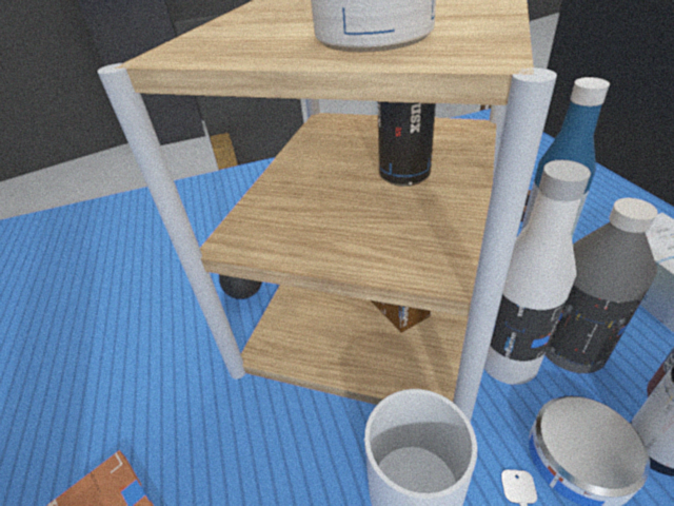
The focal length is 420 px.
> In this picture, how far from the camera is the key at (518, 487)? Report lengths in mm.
355 mm
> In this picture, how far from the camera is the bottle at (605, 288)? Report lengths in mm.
358 mm
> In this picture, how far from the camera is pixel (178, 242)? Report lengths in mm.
337 mm
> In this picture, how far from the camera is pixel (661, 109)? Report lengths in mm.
722 mm
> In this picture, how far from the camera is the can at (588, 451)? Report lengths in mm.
342 mm
